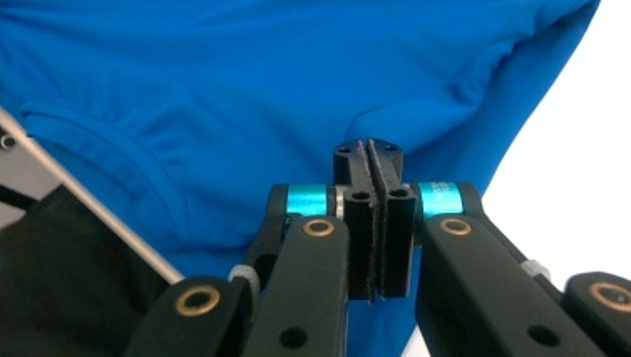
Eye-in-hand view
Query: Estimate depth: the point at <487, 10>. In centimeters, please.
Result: 19.1 cm
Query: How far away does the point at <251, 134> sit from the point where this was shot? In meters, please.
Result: 0.191 m
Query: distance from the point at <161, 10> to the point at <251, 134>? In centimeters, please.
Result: 11.5 cm
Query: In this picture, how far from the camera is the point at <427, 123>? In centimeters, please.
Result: 17.4 cm
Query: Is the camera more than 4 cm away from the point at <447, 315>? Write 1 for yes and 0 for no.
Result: 1
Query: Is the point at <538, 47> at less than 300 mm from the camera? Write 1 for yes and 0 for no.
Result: 1
